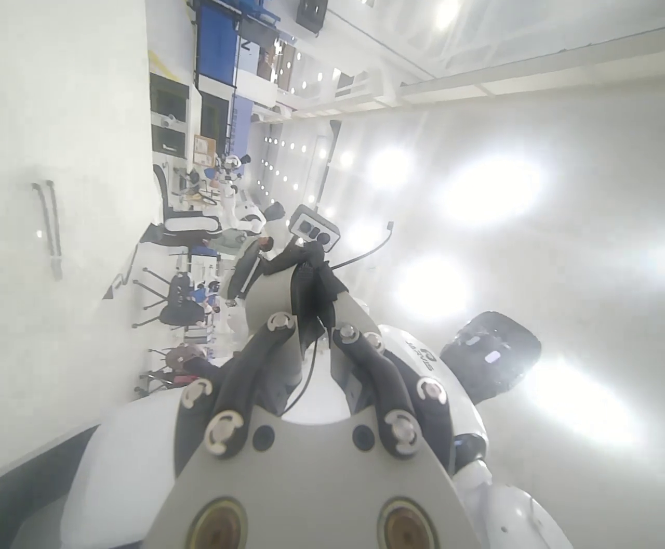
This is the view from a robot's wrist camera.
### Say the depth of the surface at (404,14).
4199 mm

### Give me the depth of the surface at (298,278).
120 mm

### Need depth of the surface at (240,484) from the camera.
51 mm

